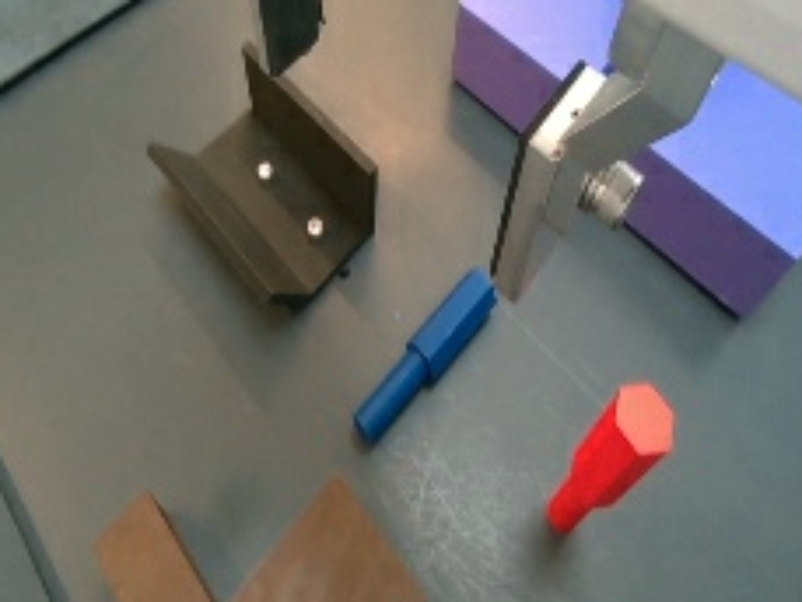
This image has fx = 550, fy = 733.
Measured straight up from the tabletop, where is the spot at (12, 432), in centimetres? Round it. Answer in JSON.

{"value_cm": 0}

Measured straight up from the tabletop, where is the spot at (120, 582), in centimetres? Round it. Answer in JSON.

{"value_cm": 3}

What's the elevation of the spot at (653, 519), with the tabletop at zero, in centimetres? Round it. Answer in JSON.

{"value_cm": 0}

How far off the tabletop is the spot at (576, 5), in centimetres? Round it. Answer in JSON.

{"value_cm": 5}

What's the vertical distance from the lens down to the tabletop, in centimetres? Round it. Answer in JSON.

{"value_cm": 29}

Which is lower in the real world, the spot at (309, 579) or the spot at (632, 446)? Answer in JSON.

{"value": "spot at (309, 579)"}

